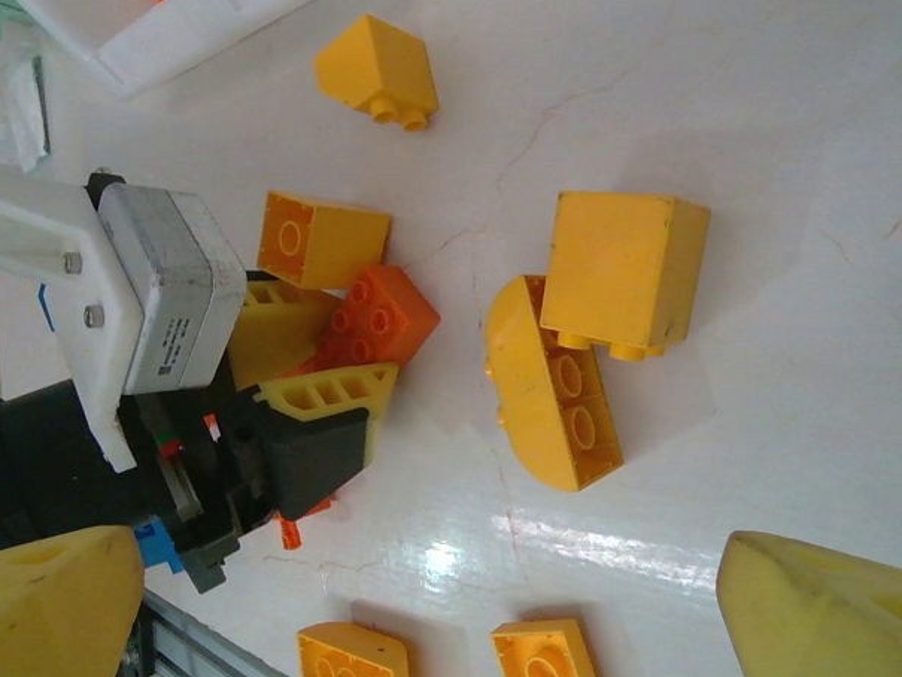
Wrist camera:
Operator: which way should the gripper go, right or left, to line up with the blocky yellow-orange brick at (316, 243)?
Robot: left
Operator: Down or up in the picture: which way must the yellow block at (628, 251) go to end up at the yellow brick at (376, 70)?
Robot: up
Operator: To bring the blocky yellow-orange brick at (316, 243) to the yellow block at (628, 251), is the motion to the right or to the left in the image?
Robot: right
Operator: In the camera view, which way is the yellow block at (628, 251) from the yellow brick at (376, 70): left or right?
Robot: right
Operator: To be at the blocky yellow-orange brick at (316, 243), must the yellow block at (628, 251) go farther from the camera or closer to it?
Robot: farther
